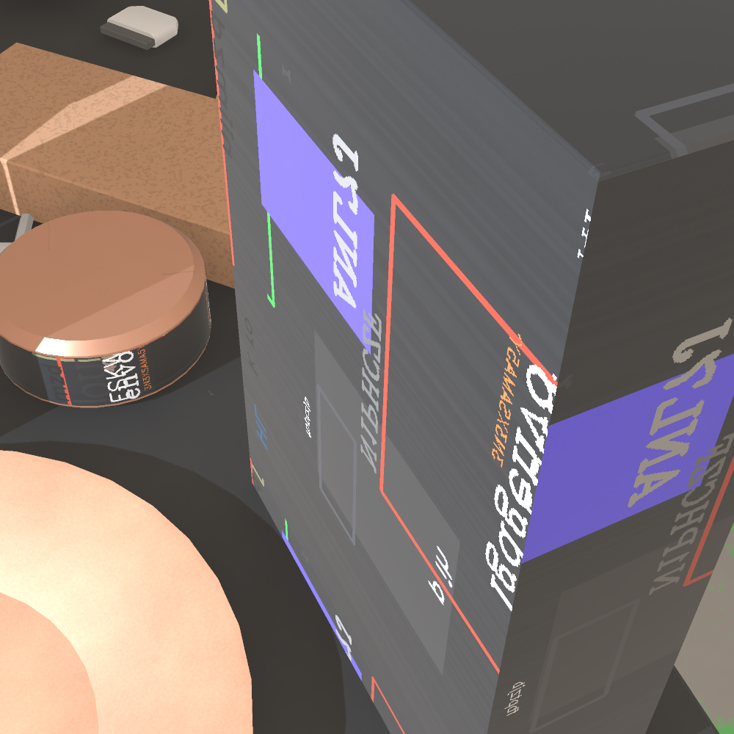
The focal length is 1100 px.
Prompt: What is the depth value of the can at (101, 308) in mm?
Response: 406 mm

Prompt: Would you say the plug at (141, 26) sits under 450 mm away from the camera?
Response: no

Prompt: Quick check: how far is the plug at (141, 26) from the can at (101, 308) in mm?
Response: 264 mm

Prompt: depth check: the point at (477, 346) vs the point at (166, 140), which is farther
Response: the point at (166, 140)

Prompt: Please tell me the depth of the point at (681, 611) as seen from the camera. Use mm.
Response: 255 mm

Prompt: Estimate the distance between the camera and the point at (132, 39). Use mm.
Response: 605 mm

